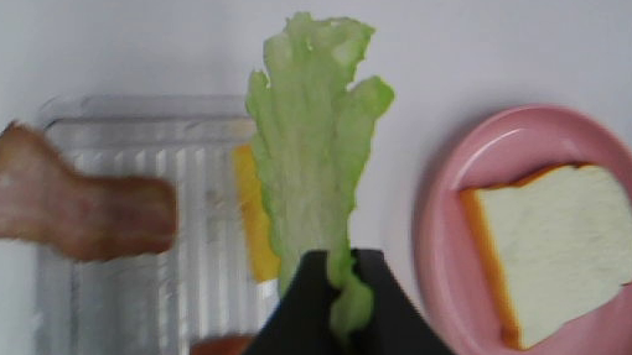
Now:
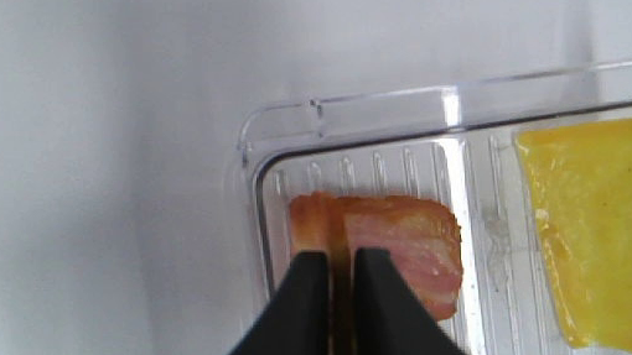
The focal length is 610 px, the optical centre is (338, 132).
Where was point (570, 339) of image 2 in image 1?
[257, 277]
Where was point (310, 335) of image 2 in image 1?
on the gripper
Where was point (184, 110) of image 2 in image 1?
[18, 112]
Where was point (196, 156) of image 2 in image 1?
hidden
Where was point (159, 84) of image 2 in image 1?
[5, 97]
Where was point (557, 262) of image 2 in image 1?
[249, 227]
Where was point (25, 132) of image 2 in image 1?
out of view
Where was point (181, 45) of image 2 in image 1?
[22, 77]
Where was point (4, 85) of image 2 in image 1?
out of view
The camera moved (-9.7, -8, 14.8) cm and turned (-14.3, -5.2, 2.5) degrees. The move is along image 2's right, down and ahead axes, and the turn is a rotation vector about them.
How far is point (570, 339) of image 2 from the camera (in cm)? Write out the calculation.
Same point in image 1: (257, 277)
Lens distortion: small
Without the rotation = (257, 277) rotated by (14.3, 5.2, -2.5) degrees = (317, 124)
Shift in x = 317 - 570 = -253 px
Pixels from centre = 317 - 338 = -21 px
Depth = (focal length × move right - pixels from centre × move ahead) / shift = (610 × (-9.7) - (-21) × 14.8) / (-253) = (-5917 - (-310.8)) / (-253) = -5606.2 / (-253) = 22.2 cm
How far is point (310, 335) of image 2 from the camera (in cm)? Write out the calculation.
Same point in image 1: it moves with the camera, so can't triangulate
Depth ≈ 9.2 cm
